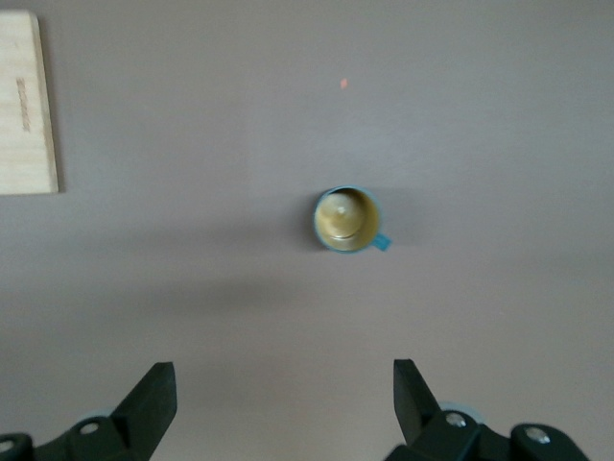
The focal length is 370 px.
Q: The gripper needs to line up with the cup @ x=348, y=213; what side-to-side move does that take? I need it in inches.
A: Right by 2.8 in
Q: How far do you have to raise or lower the gripper, in its own frame, to point straight at the cup @ x=348, y=213? I need it in inches.
A: Up by 1.7 in
